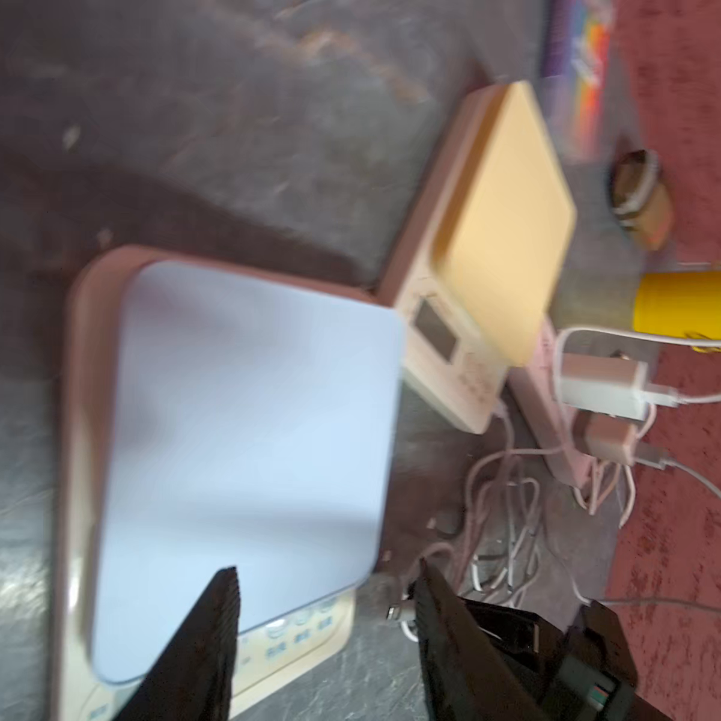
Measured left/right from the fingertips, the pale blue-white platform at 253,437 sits 0.027 m to the left.
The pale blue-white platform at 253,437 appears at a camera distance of 0.146 m.
